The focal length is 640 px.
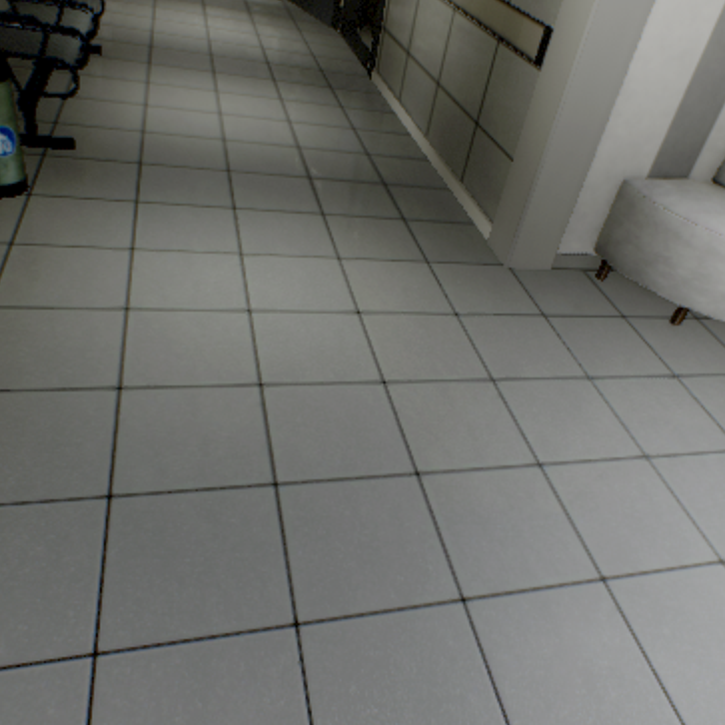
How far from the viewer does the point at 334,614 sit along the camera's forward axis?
1.81m

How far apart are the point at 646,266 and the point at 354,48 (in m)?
4.87

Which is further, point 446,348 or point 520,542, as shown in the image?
point 446,348

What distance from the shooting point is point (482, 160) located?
13.0ft

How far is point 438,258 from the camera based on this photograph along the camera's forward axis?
3580mm

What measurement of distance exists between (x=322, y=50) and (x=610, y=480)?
586 cm

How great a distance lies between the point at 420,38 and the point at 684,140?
96.4 inches

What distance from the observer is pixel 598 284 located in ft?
12.0

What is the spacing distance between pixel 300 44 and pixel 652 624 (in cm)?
654

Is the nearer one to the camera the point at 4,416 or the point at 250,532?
the point at 250,532

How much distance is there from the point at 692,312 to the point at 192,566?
308 centimetres

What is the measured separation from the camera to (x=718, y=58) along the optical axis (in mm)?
3105

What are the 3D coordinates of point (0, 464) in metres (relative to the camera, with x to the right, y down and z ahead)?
(-1.10, 0.32, 2.05)

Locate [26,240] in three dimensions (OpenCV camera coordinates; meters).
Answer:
(-1.52, -0.55, 3.04)

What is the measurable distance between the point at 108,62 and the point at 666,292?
4.52 m

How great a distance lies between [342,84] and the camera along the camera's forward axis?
5901 millimetres

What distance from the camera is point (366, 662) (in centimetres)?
171

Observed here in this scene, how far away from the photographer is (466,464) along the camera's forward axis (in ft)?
7.71

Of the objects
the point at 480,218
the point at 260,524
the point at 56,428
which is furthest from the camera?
the point at 480,218

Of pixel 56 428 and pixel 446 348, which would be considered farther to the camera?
pixel 446 348

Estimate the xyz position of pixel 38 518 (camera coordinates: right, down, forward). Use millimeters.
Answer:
(-928, 453, 1919)

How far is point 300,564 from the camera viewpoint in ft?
6.30

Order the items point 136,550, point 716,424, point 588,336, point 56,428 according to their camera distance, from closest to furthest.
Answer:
point 136,550 → point 56,428 → point 716,424 → point 588,336
